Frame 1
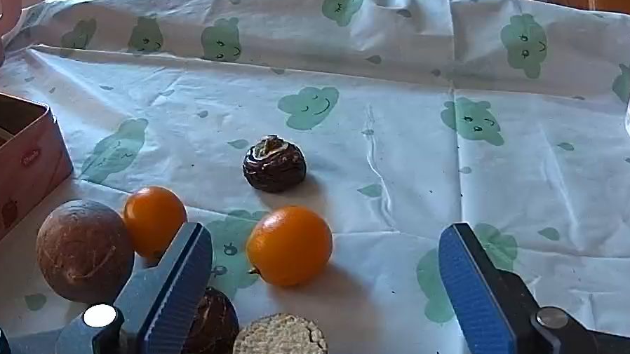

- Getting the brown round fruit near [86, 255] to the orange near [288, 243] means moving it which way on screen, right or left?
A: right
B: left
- A
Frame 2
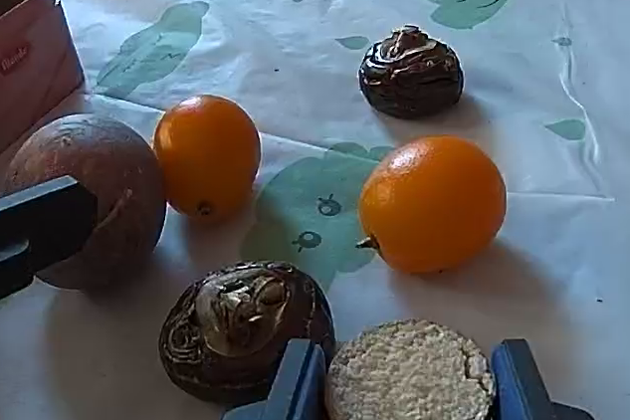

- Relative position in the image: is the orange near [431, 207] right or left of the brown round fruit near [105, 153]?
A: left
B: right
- B
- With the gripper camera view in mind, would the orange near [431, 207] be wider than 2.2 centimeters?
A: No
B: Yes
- B
